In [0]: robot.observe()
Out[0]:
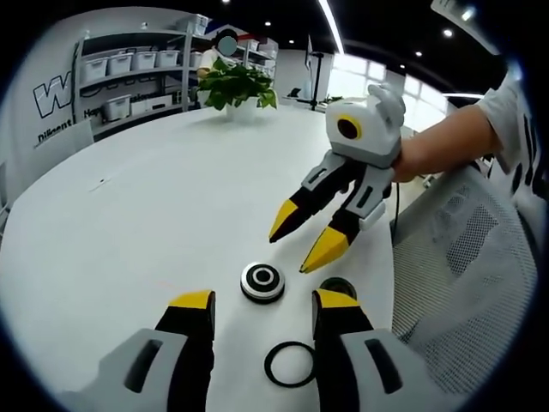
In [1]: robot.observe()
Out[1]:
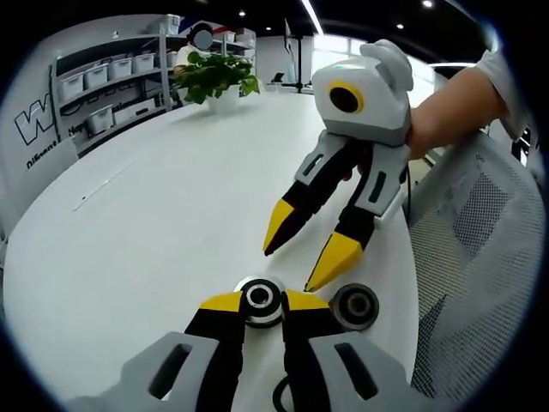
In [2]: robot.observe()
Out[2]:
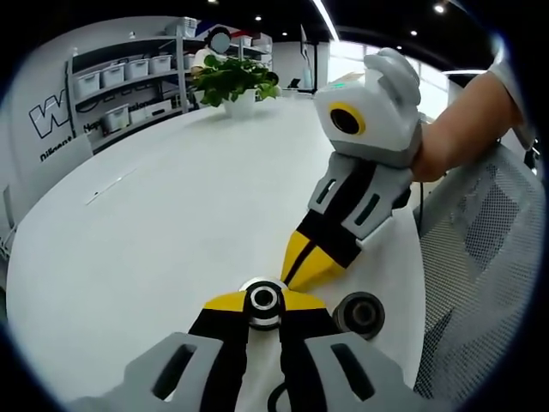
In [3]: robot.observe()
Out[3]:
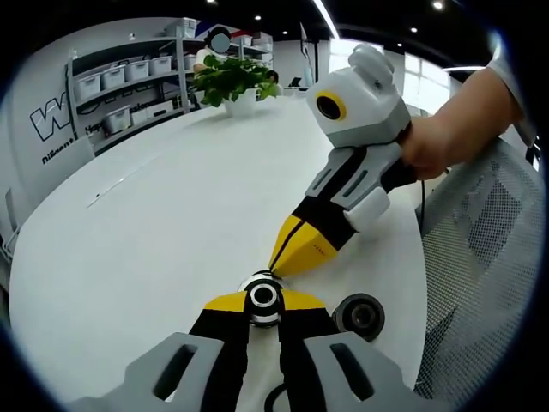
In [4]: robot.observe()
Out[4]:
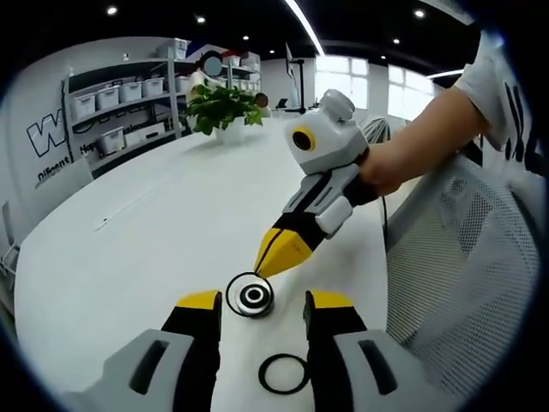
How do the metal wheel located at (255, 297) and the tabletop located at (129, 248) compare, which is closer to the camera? the metal wheel
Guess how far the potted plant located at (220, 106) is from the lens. 65.2 cm
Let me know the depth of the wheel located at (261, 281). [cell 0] 15.7 cm
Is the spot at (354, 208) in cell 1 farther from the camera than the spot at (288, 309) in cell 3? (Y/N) Y
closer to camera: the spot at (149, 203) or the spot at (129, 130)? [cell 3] the spot at (149, 203)
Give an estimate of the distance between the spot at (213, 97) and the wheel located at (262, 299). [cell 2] 75.1 cm
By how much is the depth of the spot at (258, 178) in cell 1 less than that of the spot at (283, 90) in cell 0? 415.1 cm
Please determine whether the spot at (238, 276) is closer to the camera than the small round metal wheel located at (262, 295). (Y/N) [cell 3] N
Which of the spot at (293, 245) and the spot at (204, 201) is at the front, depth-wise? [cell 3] the spot at (293, 245)
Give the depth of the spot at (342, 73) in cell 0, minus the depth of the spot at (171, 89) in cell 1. 192.0 cm
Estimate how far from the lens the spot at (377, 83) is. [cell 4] 351.8 cm
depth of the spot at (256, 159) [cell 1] 32.8 cm
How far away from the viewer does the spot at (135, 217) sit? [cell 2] 21.5 cm
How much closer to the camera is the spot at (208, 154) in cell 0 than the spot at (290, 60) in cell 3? 334.3 cm
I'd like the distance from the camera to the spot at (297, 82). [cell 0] 416.3 cm
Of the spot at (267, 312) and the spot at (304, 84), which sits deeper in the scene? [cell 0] the spot at (304, 84)
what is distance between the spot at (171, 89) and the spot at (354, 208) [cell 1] 279.5 cm
